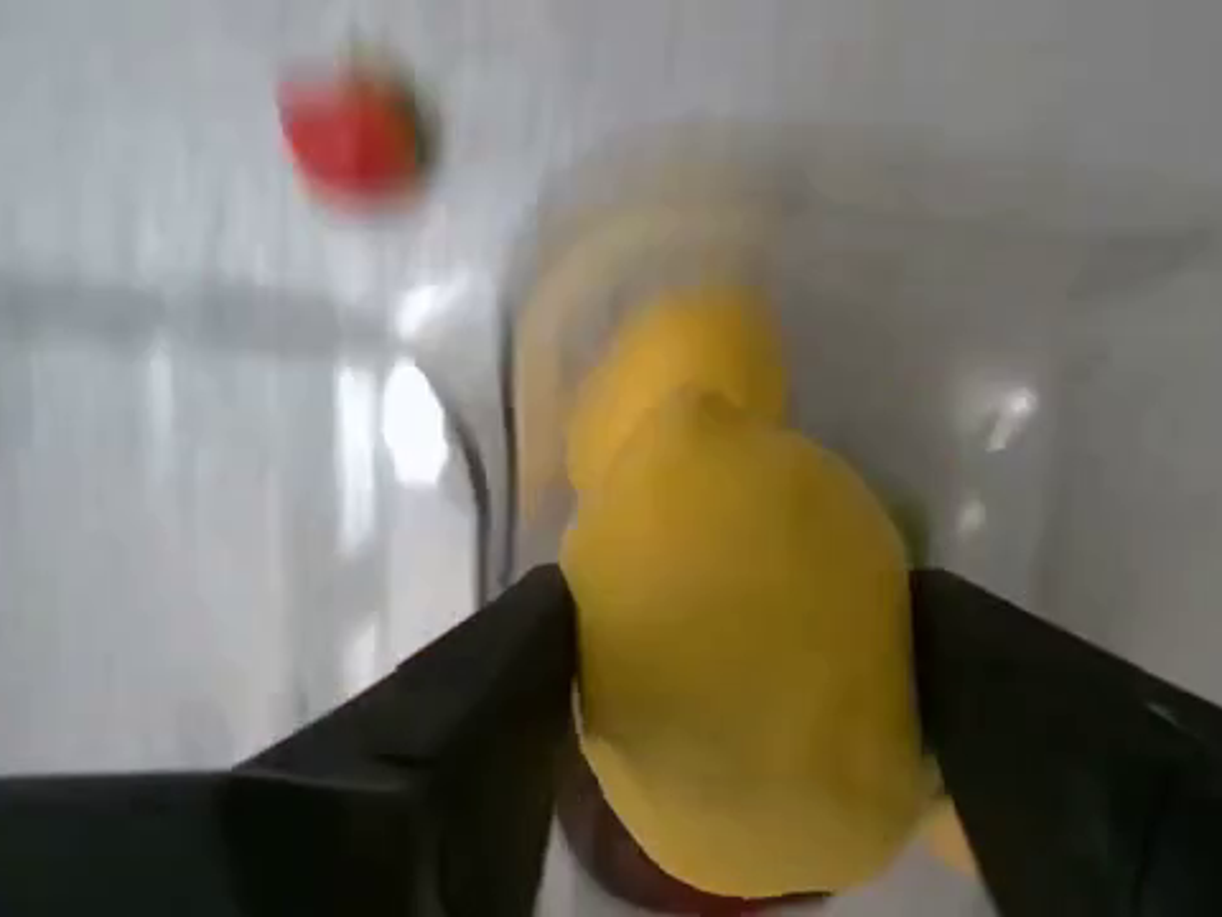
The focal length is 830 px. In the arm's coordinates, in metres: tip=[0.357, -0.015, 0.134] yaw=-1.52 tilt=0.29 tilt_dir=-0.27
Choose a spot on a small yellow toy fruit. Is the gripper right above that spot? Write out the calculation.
Small yellow toy fruit: at (742, 648)
Where the gripper would land: (744, 609)
Error right in the picture ≈ -0.004 m
Error up in the picture ≈ 0.001 m
Picture right, in the arm's axes = (cos(yaw), sin(yaw)) = (cos(-1.52), sin(-1.52)) = (0.051, -0.999)
Picture up, in the arm's axes = (-sin(yaw), cos(yaw)) = (0.999, 0.051)
Move = error right · picture right + error up · picture up = -0.004 · (0.051, -0.999) + 0.001 · (0.999, 0.051) = (0.001, 0.004) m
New position = tip + move = (0.357, -0.015) + (0.001, 0.004) = (0.358, -0.011) m
Distance to move = √(0.001² + 0.004²) = 0.004 m
Lined up (within 0.02 m)? 0.004 < 0.02, so yes
